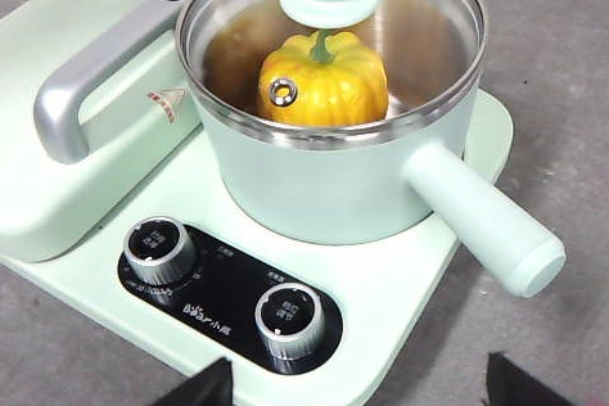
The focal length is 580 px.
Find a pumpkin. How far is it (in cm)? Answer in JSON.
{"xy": [321, 81], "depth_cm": 33.2}
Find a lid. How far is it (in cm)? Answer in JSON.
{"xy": [328, 5], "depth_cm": 27.2}
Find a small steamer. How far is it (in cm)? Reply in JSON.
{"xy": [346, 180], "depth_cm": 27.9}
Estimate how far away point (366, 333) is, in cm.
29.5
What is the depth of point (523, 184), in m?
0.42
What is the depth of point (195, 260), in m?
0.32
